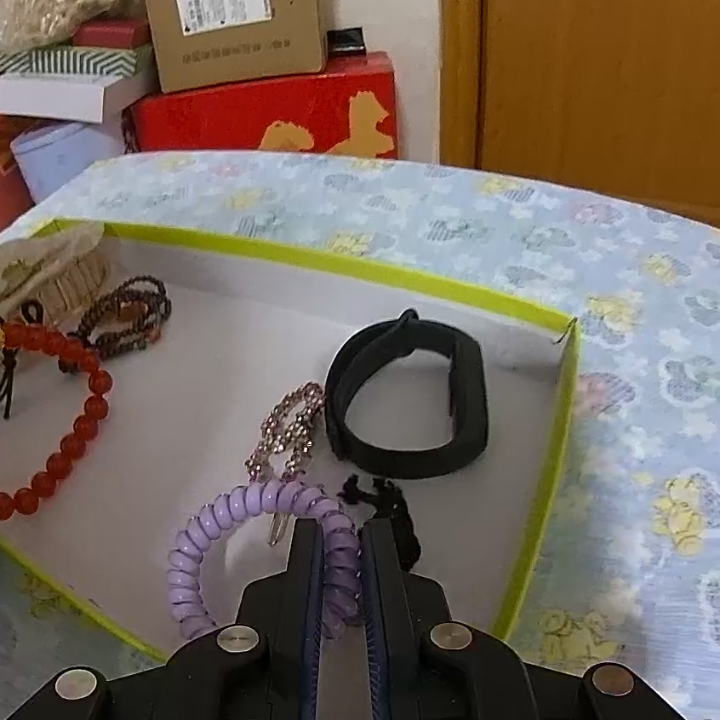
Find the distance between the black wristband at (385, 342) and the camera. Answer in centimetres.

Depth: 18.8 cm.

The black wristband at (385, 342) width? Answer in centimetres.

Somewhere near 5.3 cm.

